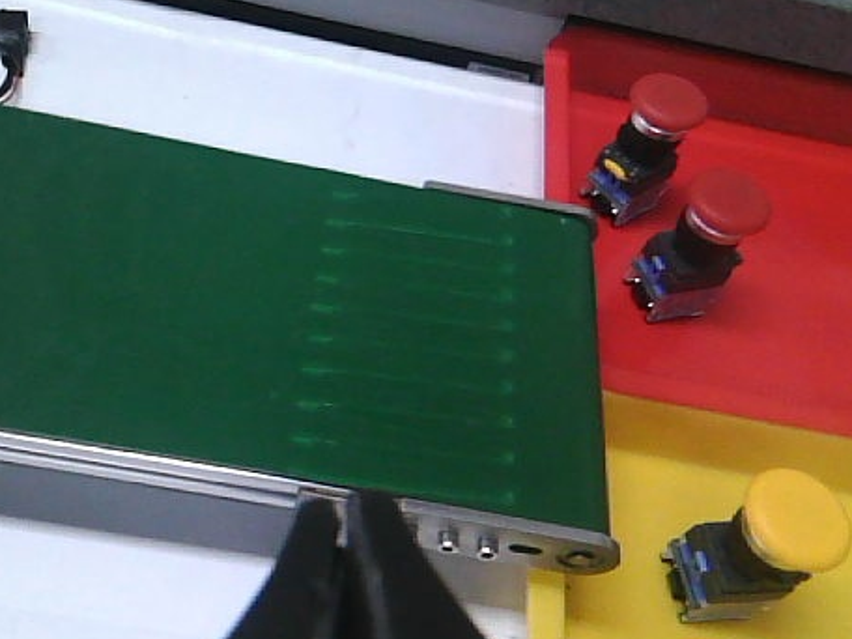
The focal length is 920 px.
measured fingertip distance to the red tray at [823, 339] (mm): 426
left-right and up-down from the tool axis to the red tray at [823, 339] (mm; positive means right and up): 237, -104
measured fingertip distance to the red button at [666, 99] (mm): 387
